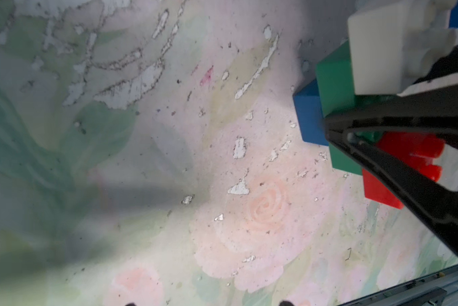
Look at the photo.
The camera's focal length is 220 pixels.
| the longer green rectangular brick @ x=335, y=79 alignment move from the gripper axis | 64 millimetres to the right, then 78 millimetres up |
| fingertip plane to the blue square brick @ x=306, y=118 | 78 millimetres |
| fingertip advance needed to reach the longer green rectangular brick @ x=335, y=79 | 59 millimetres |
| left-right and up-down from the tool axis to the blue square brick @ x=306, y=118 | 62 millimetres to the right, then 55 millimetres up |
